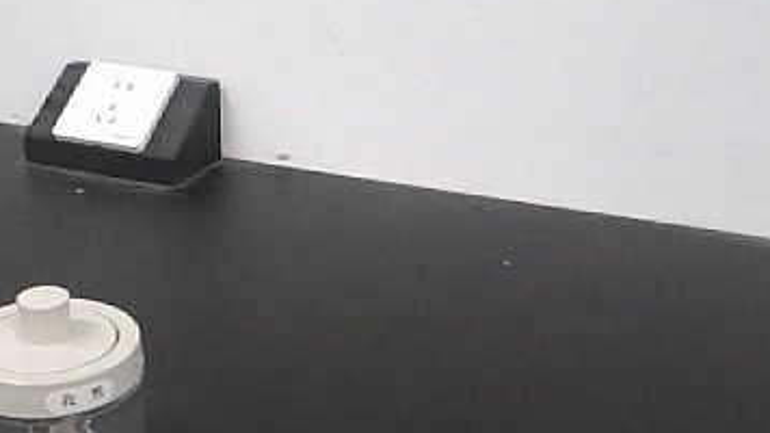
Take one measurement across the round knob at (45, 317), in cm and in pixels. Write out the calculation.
Actual size ≈ 2.6 cm
Opposite edges: (40, 285), (49, 343)
Size in pixels = √((49 - 40)² + (343 - 285)²) = 59 px
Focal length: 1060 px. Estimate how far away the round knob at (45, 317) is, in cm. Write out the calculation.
Distance = focal length × actual size / size in pixels = 1060 × 2.6 / 59 = 46.7 cm
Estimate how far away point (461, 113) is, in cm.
83.5
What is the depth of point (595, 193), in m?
0.821
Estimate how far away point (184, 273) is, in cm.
71.4
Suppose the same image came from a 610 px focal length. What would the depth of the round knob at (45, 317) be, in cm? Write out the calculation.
Distance = focal length × actual size / size in pixels = 610 × 2.6 / 59 = 26.9 cm
